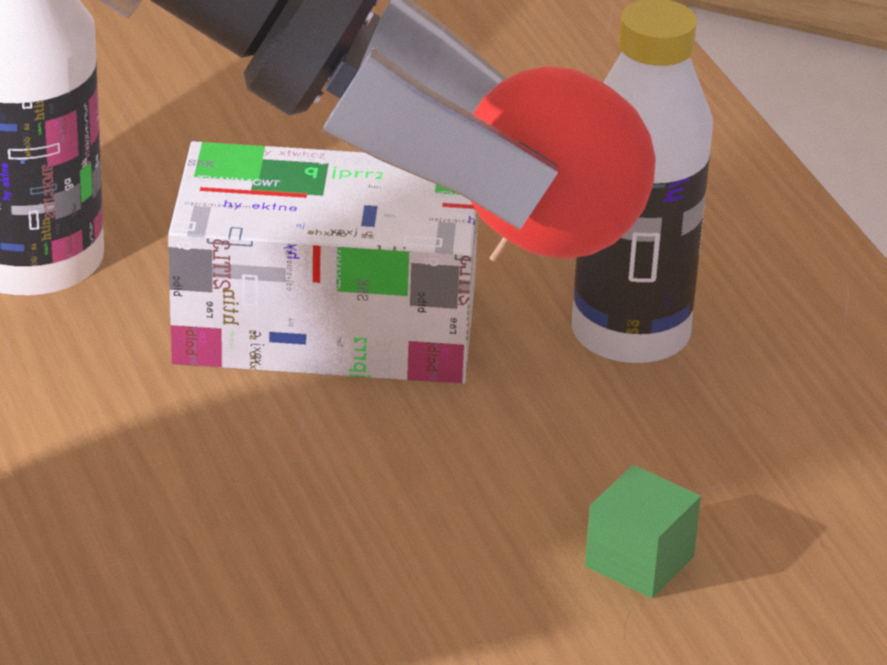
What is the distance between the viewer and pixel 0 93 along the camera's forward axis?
3.979 feet

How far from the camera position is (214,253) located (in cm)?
120.2

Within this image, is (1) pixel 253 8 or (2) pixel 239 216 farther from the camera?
(2) pixel 239 216

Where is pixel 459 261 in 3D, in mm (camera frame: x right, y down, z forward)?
(6, -28, 1197)

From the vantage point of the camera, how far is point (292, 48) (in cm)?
96.2

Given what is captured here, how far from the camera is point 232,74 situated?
4.666 feet

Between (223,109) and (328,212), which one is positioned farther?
(223,109)

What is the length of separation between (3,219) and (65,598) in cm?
20.2

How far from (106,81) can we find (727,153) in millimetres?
296

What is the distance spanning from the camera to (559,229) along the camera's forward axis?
97.5 cm

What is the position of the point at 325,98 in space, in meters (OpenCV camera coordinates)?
(-0.056, -0.111, 1.408)

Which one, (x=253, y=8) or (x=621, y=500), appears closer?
(x=253, y=8)

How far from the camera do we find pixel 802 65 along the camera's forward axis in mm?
3079

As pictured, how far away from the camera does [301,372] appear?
4.055 feet

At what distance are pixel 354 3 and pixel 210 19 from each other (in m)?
0.049

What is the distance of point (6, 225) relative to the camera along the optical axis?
1252 mm

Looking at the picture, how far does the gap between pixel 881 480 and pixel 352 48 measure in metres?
0.340

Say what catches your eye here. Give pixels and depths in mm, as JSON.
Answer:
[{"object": "cube", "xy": [642, 531], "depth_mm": 1116}]
